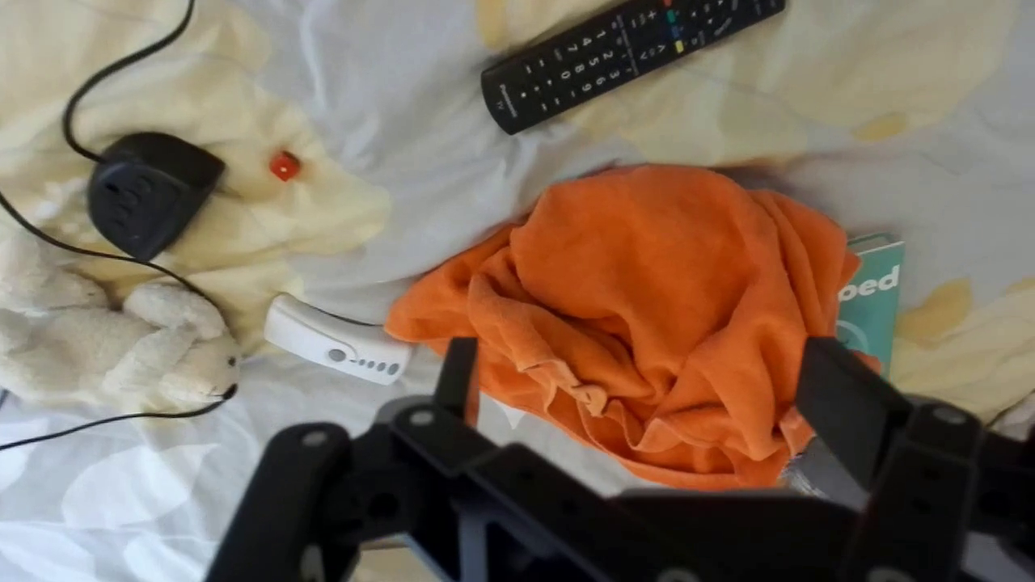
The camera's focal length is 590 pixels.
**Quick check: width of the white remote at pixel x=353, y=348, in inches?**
~1.8 in

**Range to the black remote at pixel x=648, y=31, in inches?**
~15.8 in

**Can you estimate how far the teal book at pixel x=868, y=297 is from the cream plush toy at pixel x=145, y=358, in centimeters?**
~63.0 cm

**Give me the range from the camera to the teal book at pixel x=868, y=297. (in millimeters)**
~551 mm

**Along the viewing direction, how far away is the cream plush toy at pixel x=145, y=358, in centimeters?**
~47.9 cm

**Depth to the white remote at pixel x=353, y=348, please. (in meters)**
~0.527 m

